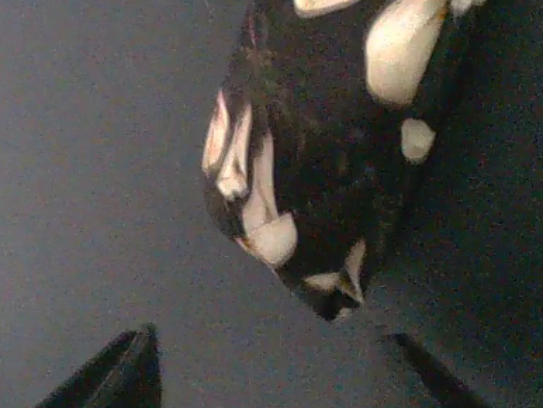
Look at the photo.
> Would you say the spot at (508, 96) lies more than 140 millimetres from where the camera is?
No
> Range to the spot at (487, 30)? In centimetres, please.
I'd say 8.2 centimetres.
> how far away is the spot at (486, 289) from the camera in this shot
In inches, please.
Approximately 3.7 inches.
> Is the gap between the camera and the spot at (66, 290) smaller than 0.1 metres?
No
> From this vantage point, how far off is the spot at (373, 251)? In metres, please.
Roughly 0.091 metres.
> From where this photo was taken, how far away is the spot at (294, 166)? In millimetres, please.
Roughly 89 millimetres from the viewpoint.
